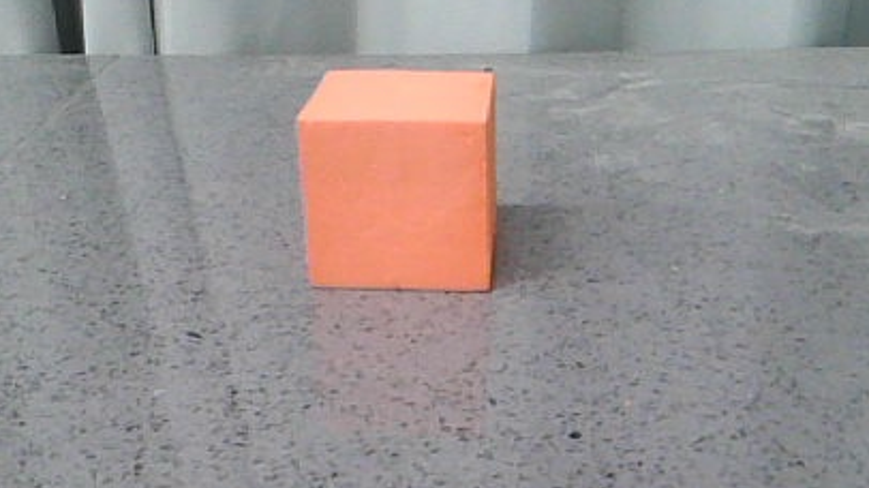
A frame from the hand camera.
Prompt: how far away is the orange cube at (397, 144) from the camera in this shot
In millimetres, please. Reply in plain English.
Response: The estimated depth of the orange cube at (397, 144) from the camera is 333 mm.

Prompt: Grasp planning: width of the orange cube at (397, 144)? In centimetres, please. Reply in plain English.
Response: Side to side, the width of the orange cube at (397, 144) is about 6.2 cm.

